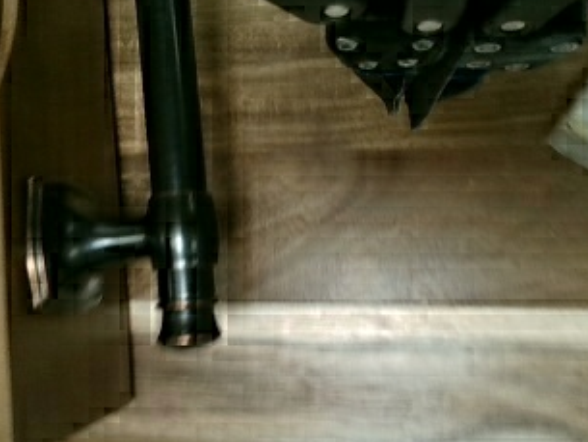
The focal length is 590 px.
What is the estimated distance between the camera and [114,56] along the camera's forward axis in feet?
1.008

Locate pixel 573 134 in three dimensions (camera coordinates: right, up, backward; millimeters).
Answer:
(114, 36, -245)

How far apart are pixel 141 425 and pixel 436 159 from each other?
0.628 ft

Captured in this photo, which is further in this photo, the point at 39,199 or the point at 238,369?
the point at 238,369

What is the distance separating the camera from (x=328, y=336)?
0.923 ft

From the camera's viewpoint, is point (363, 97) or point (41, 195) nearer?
point (41, 195)

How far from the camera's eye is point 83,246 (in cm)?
22.0

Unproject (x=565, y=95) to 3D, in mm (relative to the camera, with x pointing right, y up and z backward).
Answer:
(125, 58, -275)

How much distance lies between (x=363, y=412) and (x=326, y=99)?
0.150 m

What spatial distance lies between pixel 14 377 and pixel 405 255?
0.558 ft

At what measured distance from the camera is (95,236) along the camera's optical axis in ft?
0.730

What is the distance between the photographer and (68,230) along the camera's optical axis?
22.0 centimetres

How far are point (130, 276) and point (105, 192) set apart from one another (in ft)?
0.148

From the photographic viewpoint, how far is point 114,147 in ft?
0.988

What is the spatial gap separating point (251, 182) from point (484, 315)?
0.126 metres

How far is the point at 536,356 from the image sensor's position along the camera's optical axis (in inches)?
10.50

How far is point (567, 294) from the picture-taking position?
0.876 ft

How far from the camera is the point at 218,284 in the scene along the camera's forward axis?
0.291 meters

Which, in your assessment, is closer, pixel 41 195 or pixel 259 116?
pixel 41 195

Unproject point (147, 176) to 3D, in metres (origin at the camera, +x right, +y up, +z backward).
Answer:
(-0.074, 0.022, -0.300)

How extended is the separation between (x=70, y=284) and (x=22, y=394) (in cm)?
4.2
